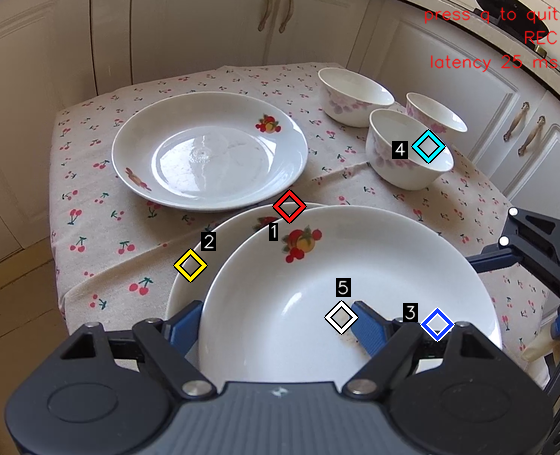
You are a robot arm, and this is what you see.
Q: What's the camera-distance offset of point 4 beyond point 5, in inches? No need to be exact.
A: 6
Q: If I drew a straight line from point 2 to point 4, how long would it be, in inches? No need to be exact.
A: 12
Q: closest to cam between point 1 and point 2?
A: point 2
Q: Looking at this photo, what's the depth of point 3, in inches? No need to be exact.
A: 6
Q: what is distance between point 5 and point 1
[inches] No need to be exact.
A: 3
